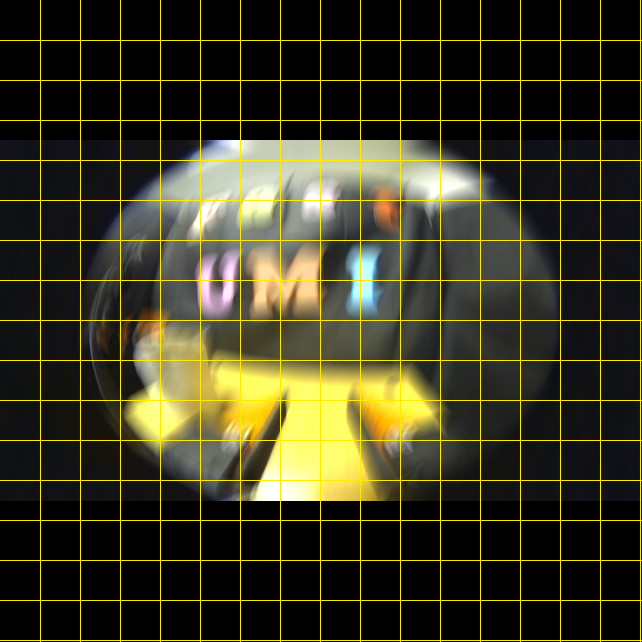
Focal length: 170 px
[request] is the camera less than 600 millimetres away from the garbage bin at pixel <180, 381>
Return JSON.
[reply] {"answer": true}
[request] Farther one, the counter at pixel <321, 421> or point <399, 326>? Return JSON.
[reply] {"answer": "point <399, 326>"}
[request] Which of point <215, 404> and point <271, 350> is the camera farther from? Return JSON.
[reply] {"answer": "point <271, 350>"}
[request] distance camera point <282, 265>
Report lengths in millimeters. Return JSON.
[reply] {"answer_mm": 696}
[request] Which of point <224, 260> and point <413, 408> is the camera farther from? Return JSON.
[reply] {"answer": "point <224, 260>"}
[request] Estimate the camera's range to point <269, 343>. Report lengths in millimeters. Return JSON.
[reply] {"answer_mm": 812}
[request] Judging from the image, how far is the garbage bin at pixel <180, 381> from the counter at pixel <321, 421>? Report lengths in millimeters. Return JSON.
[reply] {"answer_mm": 424}
